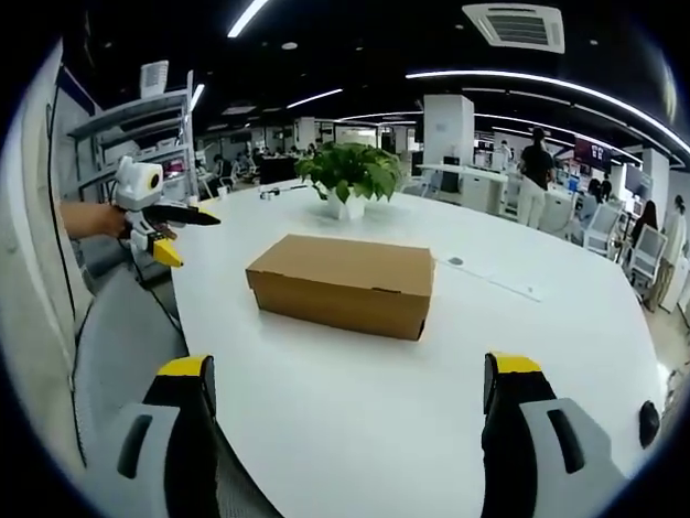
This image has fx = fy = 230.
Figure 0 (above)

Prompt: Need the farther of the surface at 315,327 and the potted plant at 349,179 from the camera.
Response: potted plant at 349,179

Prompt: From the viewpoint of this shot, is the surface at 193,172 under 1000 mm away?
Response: Nope

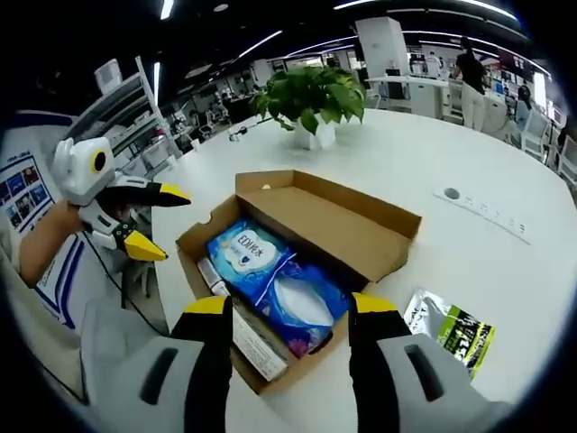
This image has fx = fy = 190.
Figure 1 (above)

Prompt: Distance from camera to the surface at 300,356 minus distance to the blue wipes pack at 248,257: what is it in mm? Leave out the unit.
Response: -114

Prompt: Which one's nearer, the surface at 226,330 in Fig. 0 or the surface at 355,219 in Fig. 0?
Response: surface at 226,330 in Fig. 0

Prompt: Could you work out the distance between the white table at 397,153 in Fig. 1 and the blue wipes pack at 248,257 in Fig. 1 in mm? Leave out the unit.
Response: 484

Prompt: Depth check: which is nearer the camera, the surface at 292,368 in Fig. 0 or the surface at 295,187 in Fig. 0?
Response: surface at 292,368 in Fig. 0

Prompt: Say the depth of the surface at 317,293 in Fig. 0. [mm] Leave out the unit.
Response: 347

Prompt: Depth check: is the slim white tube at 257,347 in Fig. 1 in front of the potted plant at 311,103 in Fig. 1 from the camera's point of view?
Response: Yep

